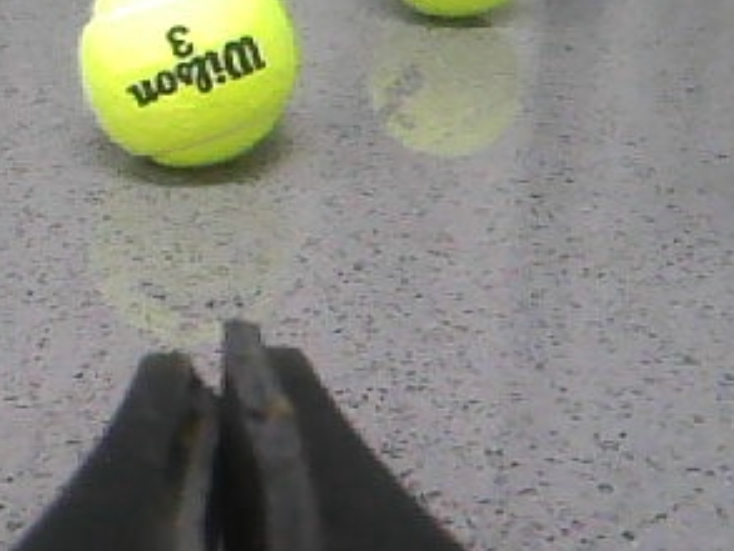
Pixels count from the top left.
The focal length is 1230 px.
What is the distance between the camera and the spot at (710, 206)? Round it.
Roughly 0.38 meters

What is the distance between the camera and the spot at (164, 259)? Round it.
Roughly 0.34 meters

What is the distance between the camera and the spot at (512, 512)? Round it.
Roughly 0.25 meters

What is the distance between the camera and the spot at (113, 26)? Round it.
Roughly 0.37 meters

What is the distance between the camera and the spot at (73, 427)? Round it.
Roughly 0.27 meters

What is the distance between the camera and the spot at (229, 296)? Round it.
Roughly 0.33 meters

